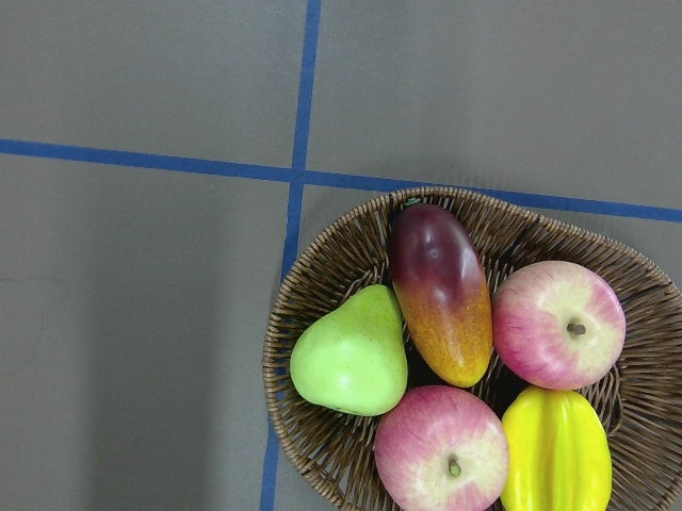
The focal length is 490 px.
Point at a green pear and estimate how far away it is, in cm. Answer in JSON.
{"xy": [352, 357], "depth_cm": 29.8}
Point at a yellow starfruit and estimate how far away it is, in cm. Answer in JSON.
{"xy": [556, 454], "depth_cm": 31.2}
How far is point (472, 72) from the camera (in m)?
0.377
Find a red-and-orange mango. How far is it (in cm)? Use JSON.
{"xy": [442, 293], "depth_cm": 29.9}
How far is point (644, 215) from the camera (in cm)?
38.8
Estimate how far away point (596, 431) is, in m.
0.319
